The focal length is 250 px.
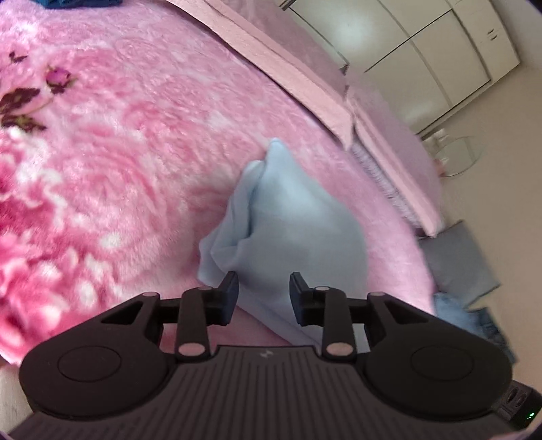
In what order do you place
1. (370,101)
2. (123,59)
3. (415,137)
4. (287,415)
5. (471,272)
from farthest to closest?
(415,137) → (471,272) → (370,101) → (123,59) → (287,415)

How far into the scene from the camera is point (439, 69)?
1633 mm

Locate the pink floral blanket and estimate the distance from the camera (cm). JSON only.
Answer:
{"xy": [118, 175], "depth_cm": 18.1}

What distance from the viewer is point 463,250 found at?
918 mm

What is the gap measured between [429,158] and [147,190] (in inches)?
49.23

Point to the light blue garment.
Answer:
[297, 230]

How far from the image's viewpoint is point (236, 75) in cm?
51.7

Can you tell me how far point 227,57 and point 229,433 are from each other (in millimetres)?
678

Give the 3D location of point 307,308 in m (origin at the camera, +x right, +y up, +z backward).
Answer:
(0.017, -0.037, -0.098)

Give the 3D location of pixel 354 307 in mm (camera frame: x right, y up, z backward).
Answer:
(35, -35, -91)

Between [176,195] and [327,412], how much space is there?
0.210 metres

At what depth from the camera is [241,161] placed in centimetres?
33.0

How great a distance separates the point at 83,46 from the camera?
8.04 inches

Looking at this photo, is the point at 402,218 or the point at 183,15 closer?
the point at 183,15

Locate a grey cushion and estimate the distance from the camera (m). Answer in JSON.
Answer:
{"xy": [456, 263], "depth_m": 0.891}

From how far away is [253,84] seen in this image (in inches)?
21.62

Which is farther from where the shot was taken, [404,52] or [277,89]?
[404,52]

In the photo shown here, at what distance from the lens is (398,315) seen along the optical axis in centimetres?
7.8

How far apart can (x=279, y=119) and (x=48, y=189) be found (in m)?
0.503

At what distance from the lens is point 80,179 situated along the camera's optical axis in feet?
0.497
